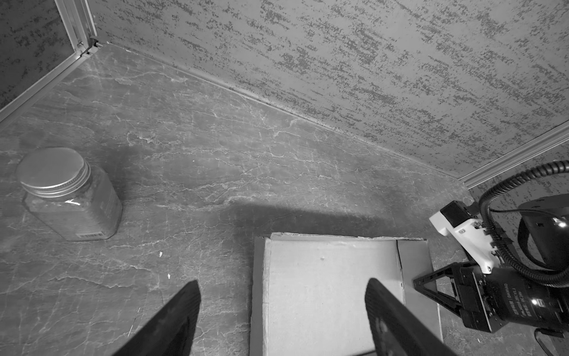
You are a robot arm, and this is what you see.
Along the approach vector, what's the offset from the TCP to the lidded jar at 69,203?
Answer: around 9.4 centimeters
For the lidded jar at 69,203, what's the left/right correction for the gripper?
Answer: left: 19.3 centimeters
